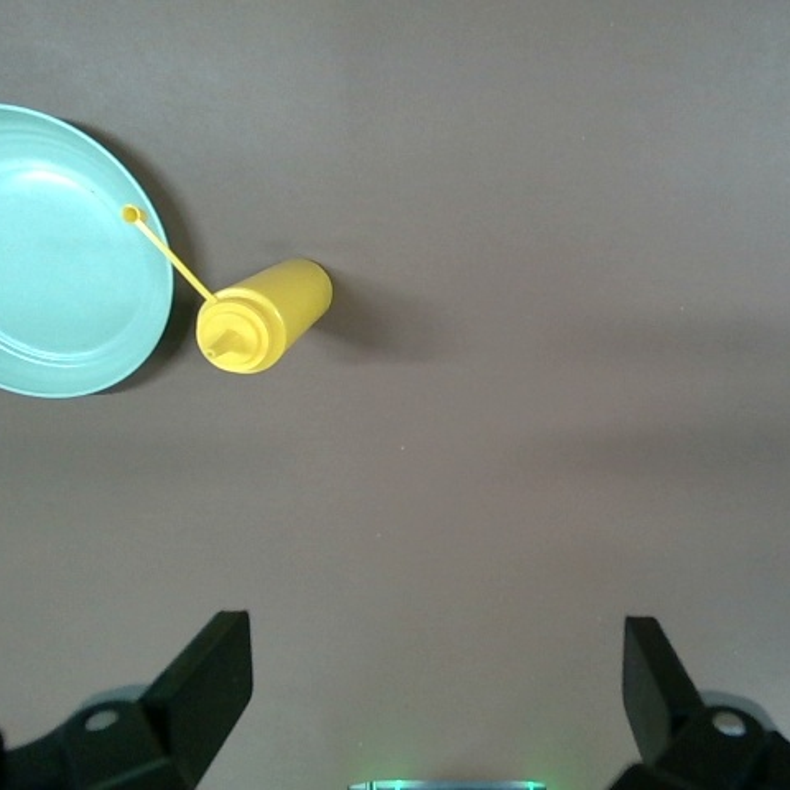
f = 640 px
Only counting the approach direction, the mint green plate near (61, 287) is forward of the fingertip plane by 31.5 centimetres.
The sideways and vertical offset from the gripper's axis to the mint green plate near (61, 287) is 29.6 centimetres left and 10.5 centimetres up.
